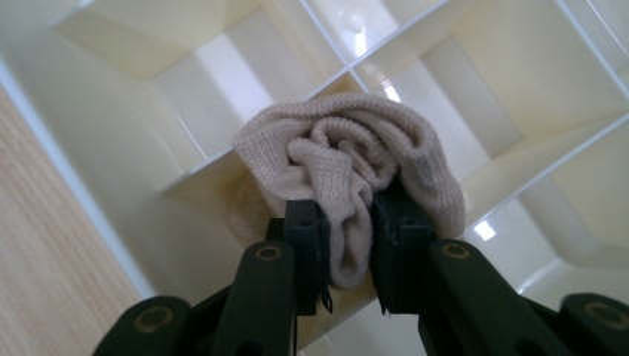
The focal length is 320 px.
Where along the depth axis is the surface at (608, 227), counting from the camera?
About 12.6 centimetres

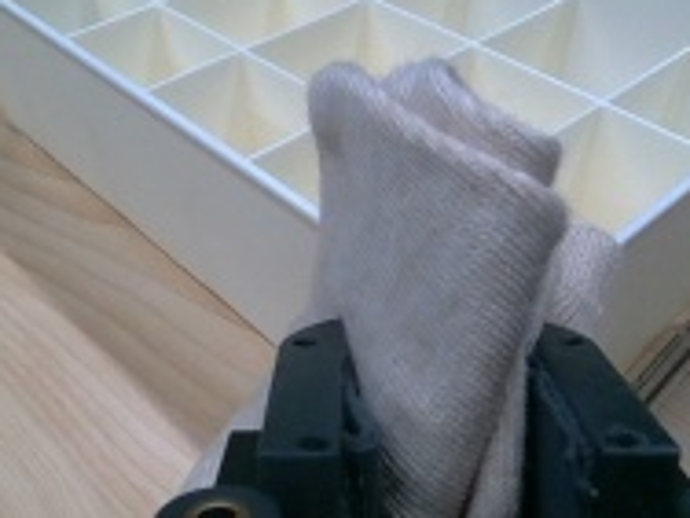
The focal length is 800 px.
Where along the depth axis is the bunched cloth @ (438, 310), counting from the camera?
About 8.4 centimetres

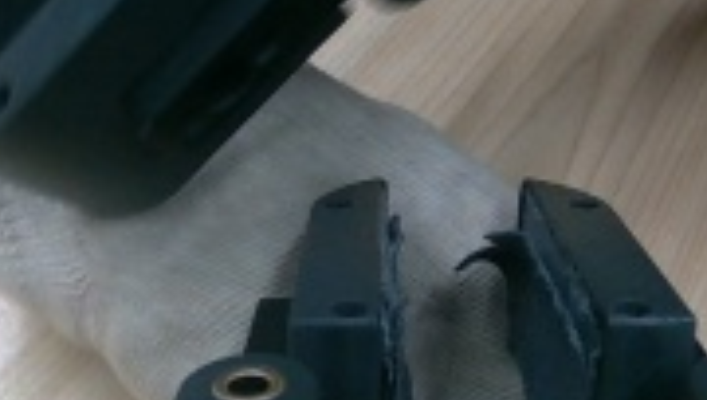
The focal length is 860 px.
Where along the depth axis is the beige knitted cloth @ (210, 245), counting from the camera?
About 9.6 centimetres

